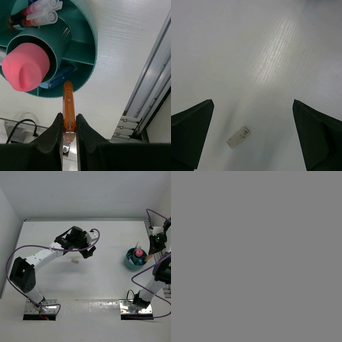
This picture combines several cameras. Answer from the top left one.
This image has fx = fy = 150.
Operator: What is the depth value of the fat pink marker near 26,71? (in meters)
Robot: I'd say 0.140 meters.
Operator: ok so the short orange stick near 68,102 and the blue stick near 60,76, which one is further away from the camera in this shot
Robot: The blue stick is the farther one.
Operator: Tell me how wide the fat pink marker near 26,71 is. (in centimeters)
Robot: It measures about 4.8 centimeters.
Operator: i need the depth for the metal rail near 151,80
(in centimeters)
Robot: 32.1 centimeters.
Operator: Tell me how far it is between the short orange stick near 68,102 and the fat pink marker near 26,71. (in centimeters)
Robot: Best guess: 4.8 centimeters.
